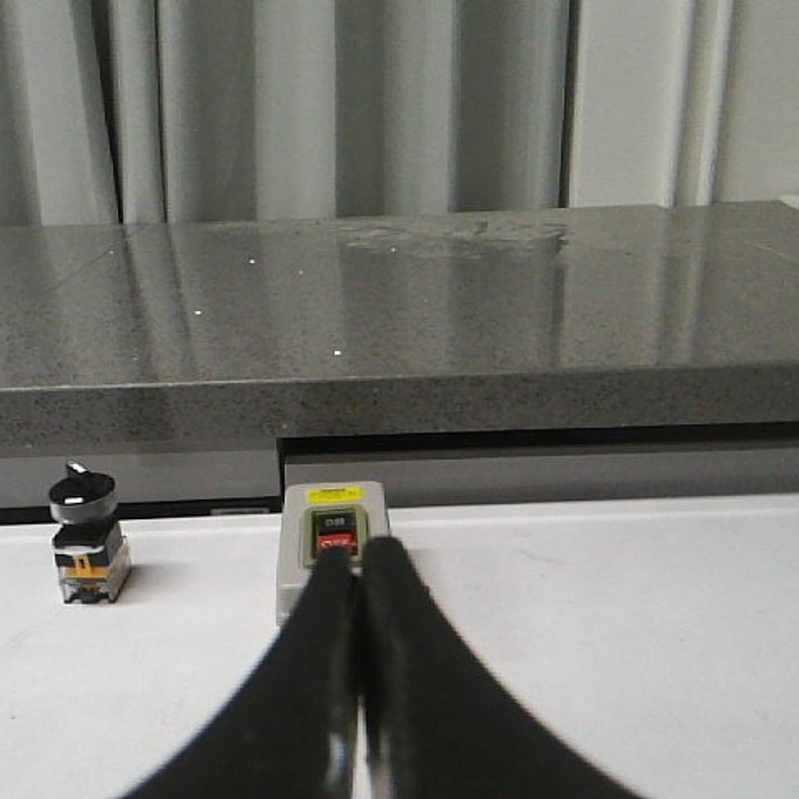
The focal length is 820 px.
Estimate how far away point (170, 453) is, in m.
0.540
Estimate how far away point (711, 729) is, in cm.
36.0
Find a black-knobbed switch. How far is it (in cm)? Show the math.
Pixel: (87, 535)
Edges: (76, 463), (99, 600)
Apparent size = sqrt((99 - 76)^2 + (600 - 463)^2) = 139 px
True size: about 7.7 cm
Distance from the camera = focal length * true size / apparent size = 820 * 7.7 / 139 = 45.4 cm
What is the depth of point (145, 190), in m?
1.071
